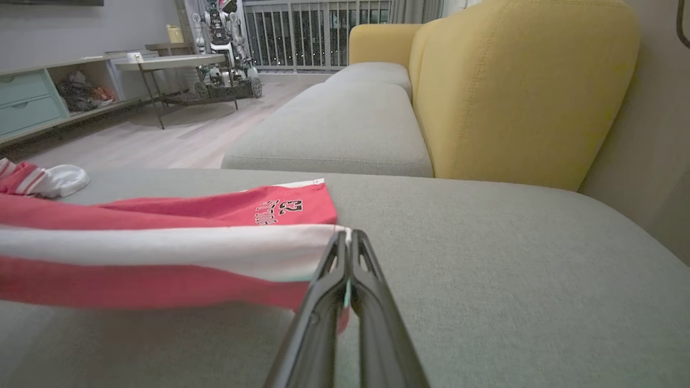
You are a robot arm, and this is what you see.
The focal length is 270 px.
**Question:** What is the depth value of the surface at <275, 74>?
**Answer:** 387.0 cm.

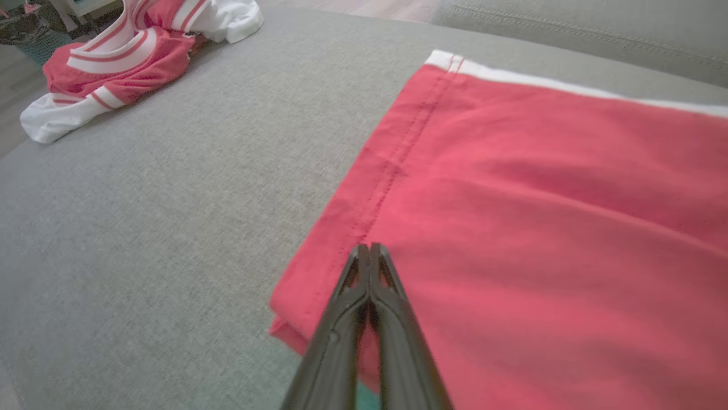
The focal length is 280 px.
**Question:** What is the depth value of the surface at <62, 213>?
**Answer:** 20.4 cm.

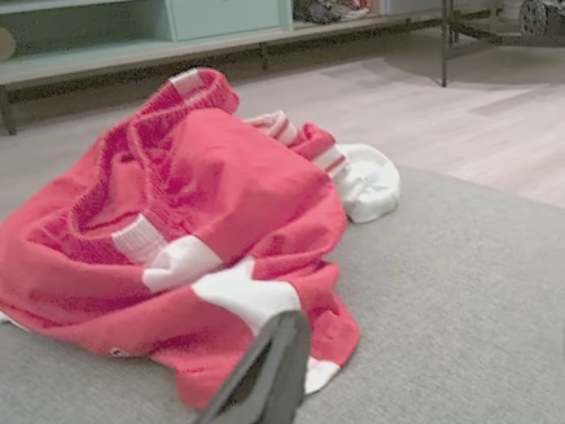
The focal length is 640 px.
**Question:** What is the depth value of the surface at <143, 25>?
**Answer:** 238.0 cm.

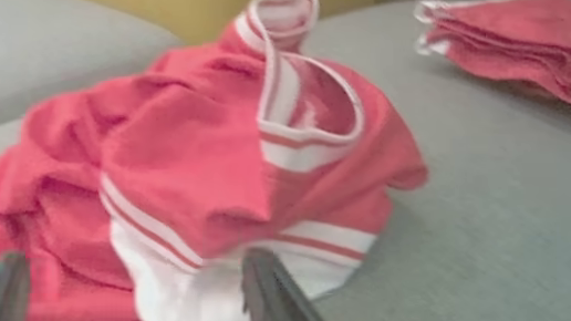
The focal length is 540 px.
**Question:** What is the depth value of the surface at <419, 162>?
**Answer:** 29.5 cm.

